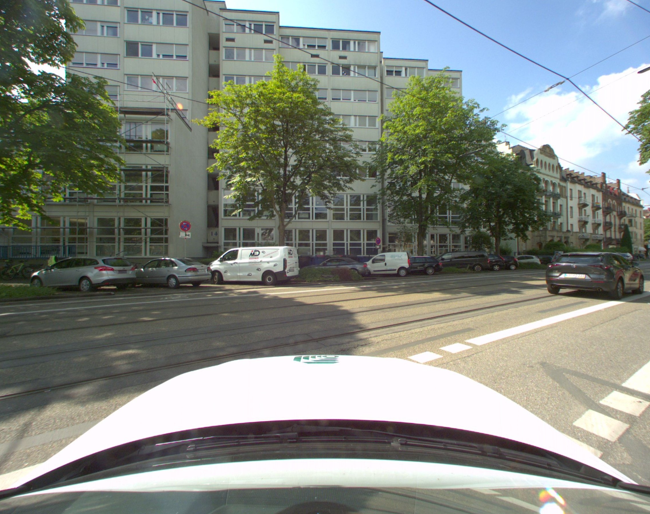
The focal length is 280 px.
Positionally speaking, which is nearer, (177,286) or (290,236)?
(177,286)

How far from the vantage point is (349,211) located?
29.9 meters

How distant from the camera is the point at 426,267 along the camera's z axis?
833 inches

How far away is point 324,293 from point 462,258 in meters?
19.4

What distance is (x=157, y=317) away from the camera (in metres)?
6.10

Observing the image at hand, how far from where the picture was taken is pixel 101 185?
43.5 ft

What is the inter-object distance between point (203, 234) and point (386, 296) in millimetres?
22019

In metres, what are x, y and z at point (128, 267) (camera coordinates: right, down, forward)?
(-8.47, 0.47, 11.64)

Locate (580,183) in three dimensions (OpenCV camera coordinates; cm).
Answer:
(5118, -1456, 5836)

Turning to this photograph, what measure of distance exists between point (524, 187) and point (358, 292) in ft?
83.8

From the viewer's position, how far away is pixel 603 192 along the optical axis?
66.4 metres

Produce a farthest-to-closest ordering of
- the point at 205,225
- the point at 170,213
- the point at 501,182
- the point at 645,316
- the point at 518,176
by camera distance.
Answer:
the point at 501,182, the point at 518,176, the point at 205,225, the point at 170,213, the point at 645,316

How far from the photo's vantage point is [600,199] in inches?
2609

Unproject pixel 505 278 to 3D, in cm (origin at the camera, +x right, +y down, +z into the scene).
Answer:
(1009, 118, 1620)

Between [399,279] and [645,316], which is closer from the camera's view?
[645,316]

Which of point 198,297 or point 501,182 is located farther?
point 501,182

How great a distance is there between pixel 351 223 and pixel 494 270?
13524 mm

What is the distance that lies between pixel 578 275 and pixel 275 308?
9.63 m

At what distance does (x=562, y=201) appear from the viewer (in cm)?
5290

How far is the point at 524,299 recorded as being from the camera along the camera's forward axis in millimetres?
8833

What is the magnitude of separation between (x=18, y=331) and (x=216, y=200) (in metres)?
24.0

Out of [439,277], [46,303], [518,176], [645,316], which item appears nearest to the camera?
[645,316]

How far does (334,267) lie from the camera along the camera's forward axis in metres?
16.8
